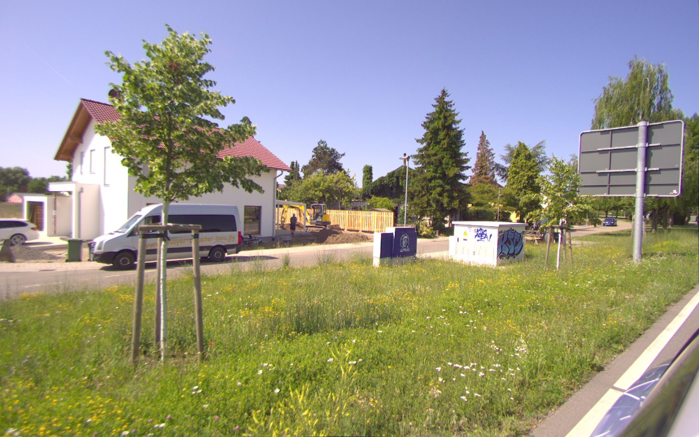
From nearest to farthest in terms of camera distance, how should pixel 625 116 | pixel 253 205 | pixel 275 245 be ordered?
pixel 275 245
pixel 253 205
pixel 625 116

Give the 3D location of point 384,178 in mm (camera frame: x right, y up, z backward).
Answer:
(4570, 4030, -42050)

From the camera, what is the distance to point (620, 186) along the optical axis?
1327 cm

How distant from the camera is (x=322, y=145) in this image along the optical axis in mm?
65067

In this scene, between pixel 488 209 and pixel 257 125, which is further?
pixel 488 209

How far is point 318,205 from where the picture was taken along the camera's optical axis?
113 feet

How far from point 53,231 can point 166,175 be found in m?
26.2

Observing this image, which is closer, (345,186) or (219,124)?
(219,124)

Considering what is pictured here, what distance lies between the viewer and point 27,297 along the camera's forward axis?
851 centimetres

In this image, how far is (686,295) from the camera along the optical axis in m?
6.90

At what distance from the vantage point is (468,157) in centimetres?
3375

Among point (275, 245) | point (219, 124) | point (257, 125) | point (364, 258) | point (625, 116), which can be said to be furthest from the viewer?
point (625, 116)

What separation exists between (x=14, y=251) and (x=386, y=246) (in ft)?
57.4

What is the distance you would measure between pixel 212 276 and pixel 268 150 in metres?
19.8

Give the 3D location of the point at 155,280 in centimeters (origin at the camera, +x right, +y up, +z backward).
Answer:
(-534, -179, -1019)

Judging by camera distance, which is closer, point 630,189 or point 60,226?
point 630,189

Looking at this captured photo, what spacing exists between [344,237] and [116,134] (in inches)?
892

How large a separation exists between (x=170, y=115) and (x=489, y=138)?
51.2 meters

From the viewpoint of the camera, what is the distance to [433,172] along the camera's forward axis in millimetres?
33908

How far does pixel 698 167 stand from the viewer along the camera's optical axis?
3275 centimetres

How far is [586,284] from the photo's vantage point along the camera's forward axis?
7177mm

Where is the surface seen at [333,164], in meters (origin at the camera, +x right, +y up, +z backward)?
(-2.04, 8.49, -64.34)

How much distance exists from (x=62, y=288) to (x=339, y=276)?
24.0ft
